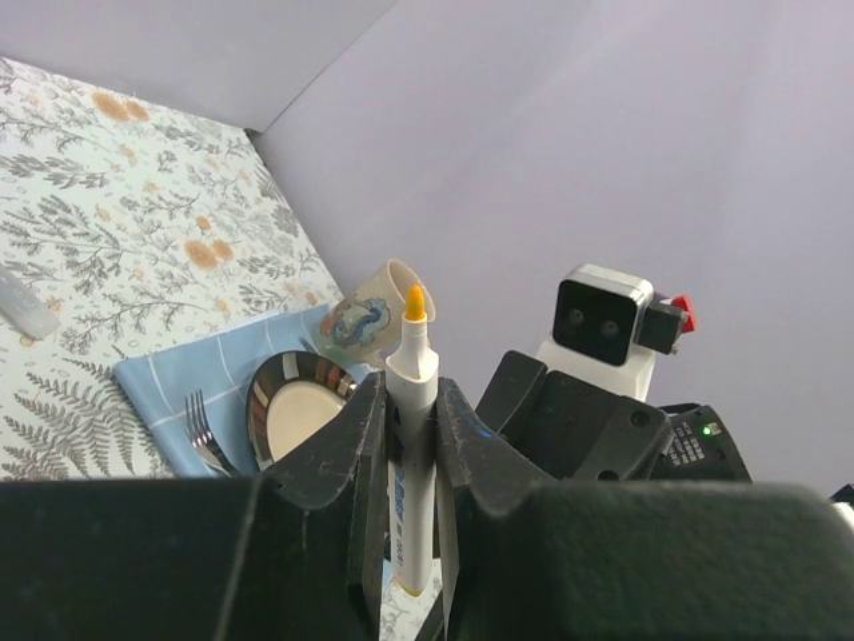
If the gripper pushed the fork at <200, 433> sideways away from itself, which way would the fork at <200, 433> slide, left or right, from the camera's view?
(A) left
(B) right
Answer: A
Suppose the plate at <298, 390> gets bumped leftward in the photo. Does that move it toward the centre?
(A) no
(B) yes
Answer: A
